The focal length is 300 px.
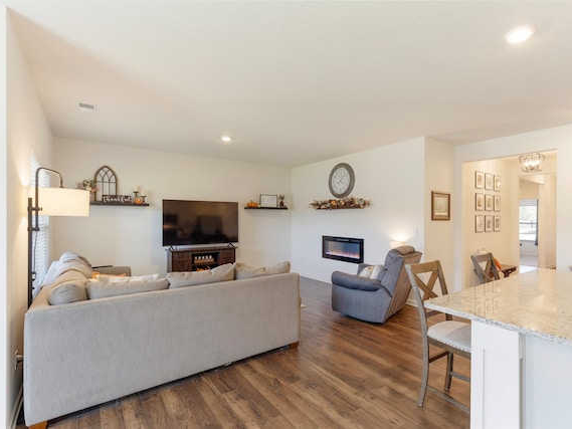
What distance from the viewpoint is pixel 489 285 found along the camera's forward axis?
2.03 m

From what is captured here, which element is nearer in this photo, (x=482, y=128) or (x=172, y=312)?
(x=172, y=312)

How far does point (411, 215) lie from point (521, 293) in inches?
119

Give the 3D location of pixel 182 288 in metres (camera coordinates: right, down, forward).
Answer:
(-0.86, 0.62, 2.52)

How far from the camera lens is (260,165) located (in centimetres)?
694

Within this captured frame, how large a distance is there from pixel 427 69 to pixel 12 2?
2.84 meters

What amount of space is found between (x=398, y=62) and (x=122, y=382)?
321 centimetres

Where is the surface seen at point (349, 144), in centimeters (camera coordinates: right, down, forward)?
(107, -118, 504)

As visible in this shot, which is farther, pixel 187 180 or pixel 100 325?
pixel 187 180

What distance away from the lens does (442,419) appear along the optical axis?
6.67 ft

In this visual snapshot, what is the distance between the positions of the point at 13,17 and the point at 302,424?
319 centimetres

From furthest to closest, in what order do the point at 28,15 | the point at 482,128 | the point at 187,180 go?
the point at 187,180 > the point at 482,128 > the point at 28,15

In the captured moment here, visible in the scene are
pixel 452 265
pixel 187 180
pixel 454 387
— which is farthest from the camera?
pixel 187 180

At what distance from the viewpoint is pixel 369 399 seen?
2.27m

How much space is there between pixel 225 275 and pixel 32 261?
1628 mm

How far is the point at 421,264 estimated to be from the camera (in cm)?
239

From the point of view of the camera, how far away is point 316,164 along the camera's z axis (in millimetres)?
6689

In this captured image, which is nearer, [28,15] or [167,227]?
[28,15]

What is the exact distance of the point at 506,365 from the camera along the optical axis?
135cm

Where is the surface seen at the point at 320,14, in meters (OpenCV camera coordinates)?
(0.21, -1.21, 1.82)

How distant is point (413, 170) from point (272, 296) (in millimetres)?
3170

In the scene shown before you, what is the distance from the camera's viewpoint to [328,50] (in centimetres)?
221

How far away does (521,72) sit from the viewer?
2474 mm
